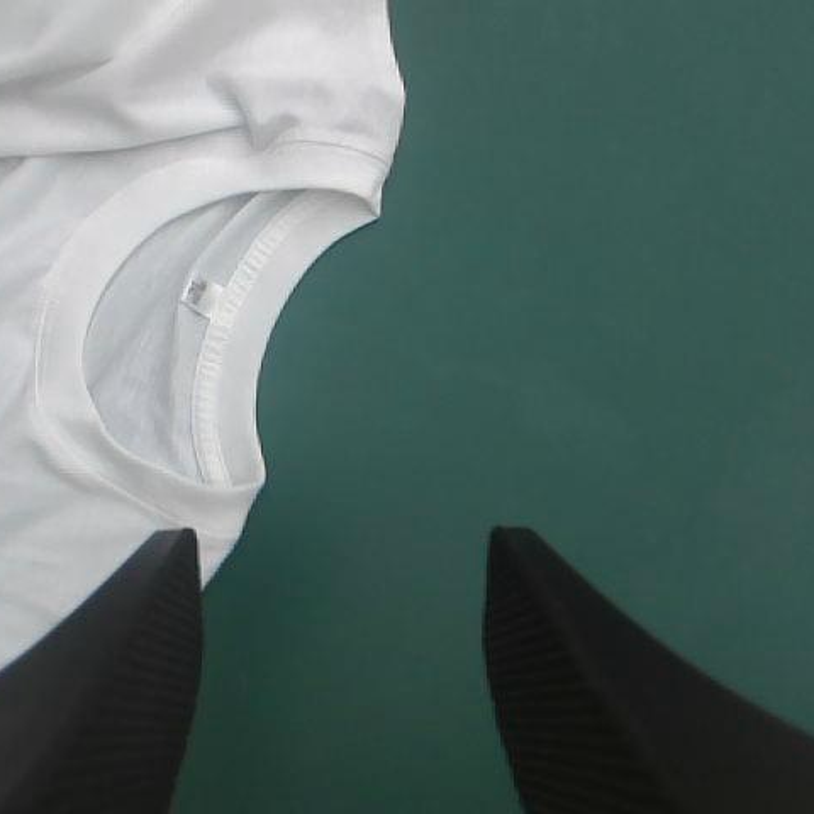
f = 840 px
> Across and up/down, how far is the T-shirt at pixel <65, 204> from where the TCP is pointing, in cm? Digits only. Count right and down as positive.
(-11.8, -0.9)
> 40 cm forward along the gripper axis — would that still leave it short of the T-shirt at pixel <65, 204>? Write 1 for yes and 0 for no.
0
